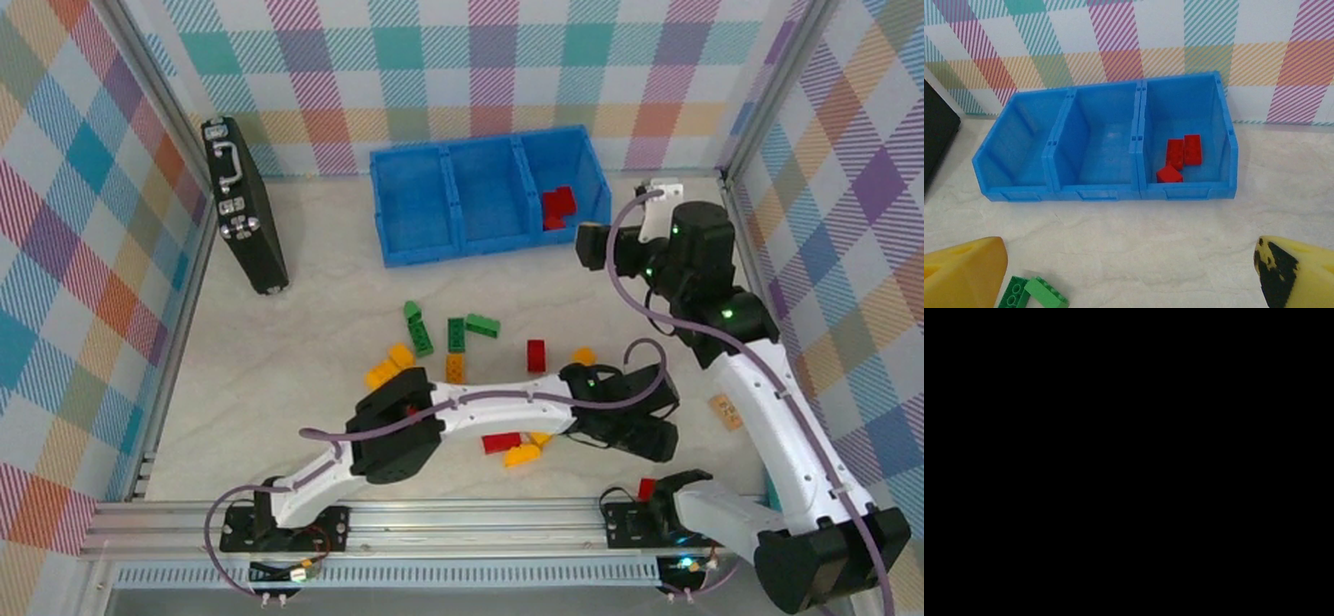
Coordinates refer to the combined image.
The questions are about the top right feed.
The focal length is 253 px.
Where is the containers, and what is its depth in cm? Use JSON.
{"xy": [1186, 191], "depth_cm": 40.7}
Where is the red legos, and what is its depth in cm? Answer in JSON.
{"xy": [1183, 155], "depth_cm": 48.8}
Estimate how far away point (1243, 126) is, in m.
0.559
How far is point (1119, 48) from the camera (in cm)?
51.1
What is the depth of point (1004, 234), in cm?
47.3
